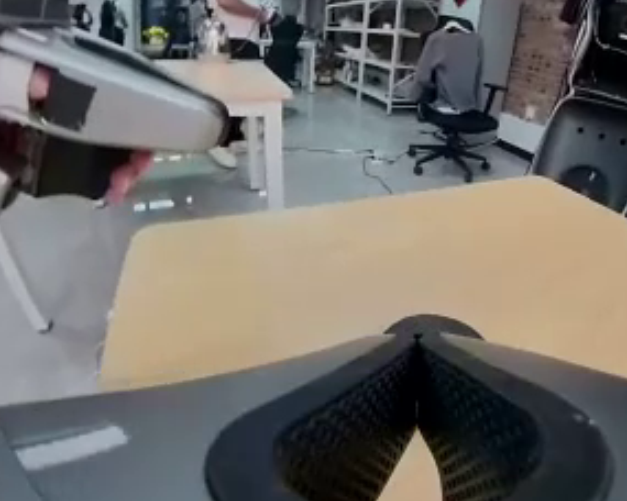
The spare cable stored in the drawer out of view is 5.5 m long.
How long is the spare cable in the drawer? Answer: The spare cable is 5.5 m long.
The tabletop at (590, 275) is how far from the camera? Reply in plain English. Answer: From where the picture was taken, the tabletop at (590, 275) is about 0.26 metres away.
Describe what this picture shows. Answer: A gripper's dark fingertips are over an empty light-wood table in a workspace, with another grey device at the left and a second table, shelves and chairs in the background.
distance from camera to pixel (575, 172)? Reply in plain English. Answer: The distance between the lens and pixel (575, 172) is 0.80 metres.
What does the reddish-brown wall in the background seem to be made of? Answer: Brick
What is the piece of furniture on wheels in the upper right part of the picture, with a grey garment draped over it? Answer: It is a black office chair.
